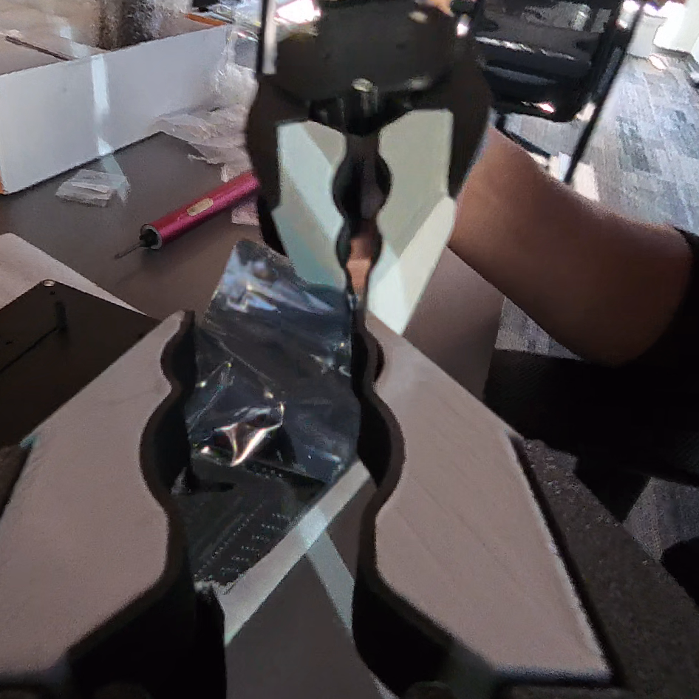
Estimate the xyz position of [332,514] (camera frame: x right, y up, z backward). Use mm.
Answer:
(-10, -79, -279)

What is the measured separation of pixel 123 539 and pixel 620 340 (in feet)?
1.23

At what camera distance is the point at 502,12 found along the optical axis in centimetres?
211.8

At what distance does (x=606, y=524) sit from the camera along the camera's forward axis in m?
0.08

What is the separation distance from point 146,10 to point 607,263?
1.770ft

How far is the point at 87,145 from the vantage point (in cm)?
51.4

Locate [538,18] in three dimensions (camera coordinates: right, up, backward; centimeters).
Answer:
(60.8, 109.2, -211.6)

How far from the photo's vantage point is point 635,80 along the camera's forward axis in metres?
4.71

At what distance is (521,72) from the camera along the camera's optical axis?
220.6 centimetres

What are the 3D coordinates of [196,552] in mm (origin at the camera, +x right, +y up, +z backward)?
(-38, -50, -139)

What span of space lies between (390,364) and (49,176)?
474mm

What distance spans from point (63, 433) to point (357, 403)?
0.224 ft

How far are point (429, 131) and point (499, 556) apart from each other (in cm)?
17.4

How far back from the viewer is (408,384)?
0.11 meters

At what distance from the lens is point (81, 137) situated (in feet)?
1.64

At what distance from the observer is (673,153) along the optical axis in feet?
11.09

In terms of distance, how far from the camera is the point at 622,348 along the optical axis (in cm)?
39.8
